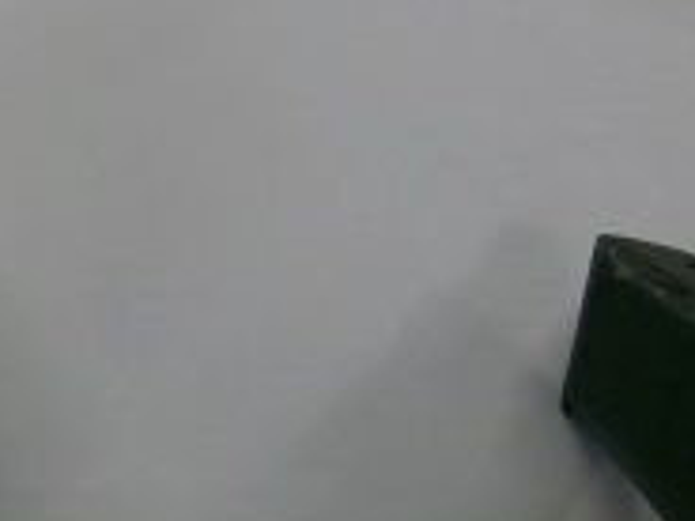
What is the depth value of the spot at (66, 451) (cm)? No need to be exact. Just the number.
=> 9
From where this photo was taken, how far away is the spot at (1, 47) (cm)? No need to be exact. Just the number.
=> 12
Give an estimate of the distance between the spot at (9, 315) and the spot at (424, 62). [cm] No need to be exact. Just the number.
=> 7
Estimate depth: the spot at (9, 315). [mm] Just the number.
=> 99
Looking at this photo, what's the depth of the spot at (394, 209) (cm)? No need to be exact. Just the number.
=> 12
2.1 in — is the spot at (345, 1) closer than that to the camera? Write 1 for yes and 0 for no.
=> 0
